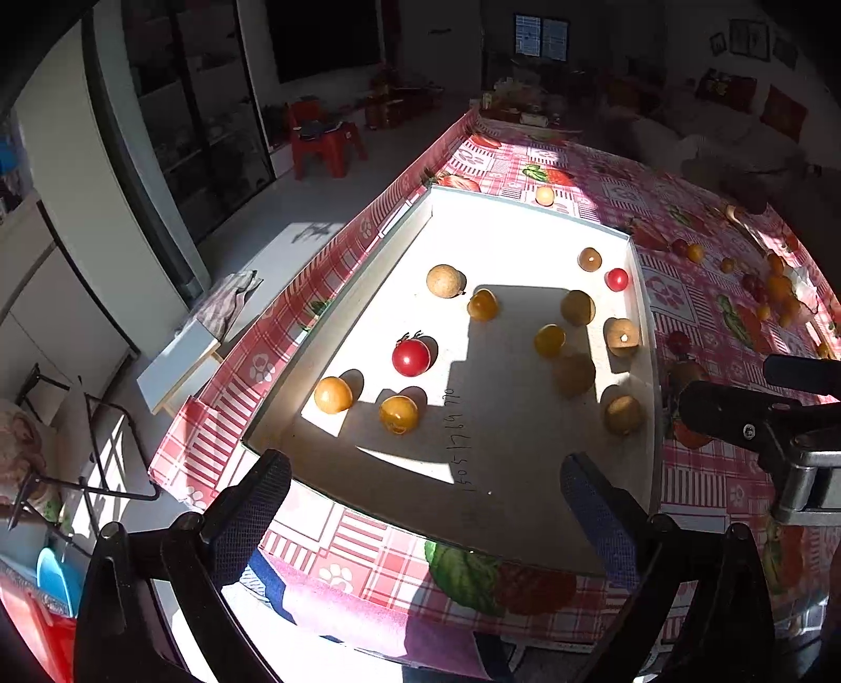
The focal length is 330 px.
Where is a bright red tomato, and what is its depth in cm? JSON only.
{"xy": [410, 356], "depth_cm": 18.8}
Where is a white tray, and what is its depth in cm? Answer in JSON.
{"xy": [489, 494], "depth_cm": 15.7}
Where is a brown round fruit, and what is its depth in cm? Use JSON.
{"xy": [576, 307], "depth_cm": 21.1}
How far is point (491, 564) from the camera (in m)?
0.138
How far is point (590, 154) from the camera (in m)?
0.505
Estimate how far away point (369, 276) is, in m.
0.234
